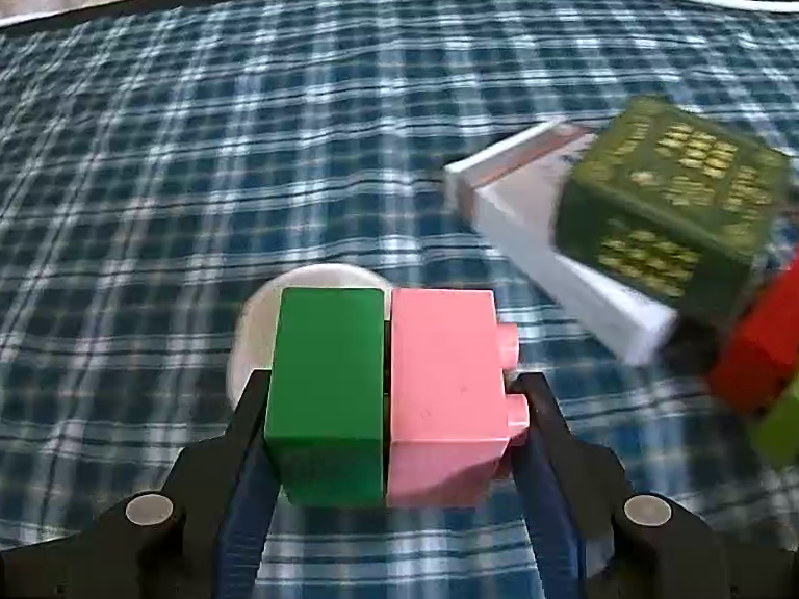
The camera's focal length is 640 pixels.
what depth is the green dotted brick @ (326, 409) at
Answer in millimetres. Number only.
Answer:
100
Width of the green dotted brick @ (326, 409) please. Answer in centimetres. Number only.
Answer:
1.9
